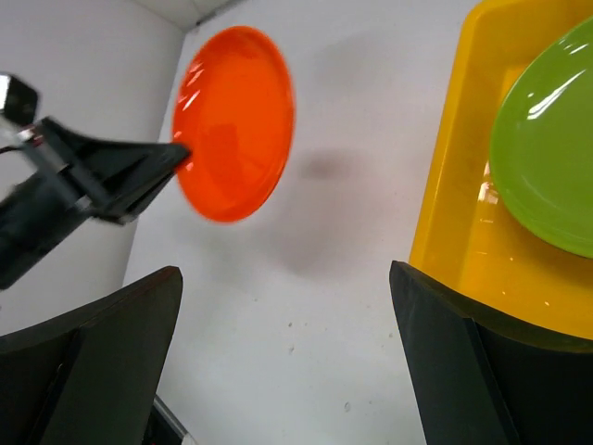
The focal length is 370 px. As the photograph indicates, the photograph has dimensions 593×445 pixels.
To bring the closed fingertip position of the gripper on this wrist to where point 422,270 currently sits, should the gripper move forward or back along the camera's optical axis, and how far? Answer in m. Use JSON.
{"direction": "forward", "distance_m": 0.103}

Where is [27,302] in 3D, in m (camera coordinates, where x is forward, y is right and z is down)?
(0.710, -0.532, 0.152)

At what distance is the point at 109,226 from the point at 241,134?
2.099 ft

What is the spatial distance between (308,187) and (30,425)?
1.251 ft

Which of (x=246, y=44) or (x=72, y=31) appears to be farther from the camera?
(x=72, y=31)

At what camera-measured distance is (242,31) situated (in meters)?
0.269

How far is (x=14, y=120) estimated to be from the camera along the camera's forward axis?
0.310m

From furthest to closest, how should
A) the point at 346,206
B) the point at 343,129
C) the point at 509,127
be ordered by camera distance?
the point at 343,129
the point at 346,206
the point at 509,127

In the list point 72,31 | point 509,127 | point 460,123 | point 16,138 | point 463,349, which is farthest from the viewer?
point 72,31

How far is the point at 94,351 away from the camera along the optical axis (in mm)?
86

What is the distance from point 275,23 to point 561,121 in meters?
0.461

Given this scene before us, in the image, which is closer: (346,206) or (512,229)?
(512,229)

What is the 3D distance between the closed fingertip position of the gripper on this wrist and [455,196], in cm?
17.3

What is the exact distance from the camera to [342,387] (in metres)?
0.348

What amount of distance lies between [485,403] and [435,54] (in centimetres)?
34.9

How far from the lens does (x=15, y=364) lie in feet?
0.204

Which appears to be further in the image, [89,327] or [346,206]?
[346,206]

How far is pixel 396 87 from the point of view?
37.1cm

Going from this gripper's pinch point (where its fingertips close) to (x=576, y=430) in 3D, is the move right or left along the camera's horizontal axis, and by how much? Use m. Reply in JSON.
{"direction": "right", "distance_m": 0.047}

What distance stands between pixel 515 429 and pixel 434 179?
20.9 cm

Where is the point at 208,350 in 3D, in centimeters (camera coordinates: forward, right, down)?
(51.5, -12.6, 17.7)

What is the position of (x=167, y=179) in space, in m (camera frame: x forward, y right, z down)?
(0.340, -0.122, -0.043)

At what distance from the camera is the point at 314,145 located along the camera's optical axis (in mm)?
440

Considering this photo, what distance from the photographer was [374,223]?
0.357 metres

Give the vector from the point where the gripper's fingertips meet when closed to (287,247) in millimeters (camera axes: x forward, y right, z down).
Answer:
(290, -7, 8)

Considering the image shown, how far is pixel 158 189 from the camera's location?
0.344 meters

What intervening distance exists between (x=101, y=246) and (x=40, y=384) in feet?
2.676
